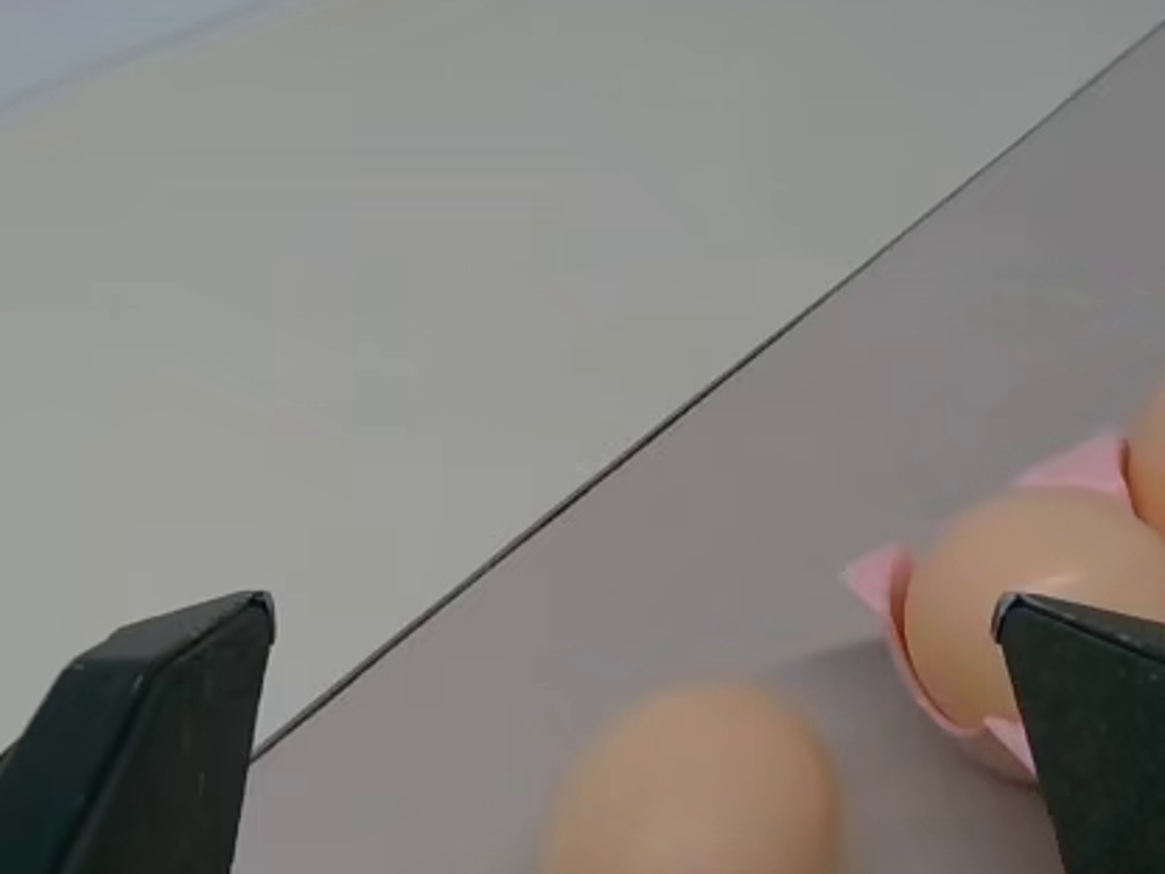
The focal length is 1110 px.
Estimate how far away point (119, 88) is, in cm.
48.5
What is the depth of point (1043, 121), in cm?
34.2
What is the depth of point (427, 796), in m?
0.182
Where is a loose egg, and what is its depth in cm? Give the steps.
Location: (693, 847)
Endpoints: (536, 857), (838, 857)
Apparent size = 838 − 536 = 302 px
Physical size ≈ 3.9 cm
Depth = focal length × physical size / apparent size = 1110 × 3.9 / 302 = 14.3 cm
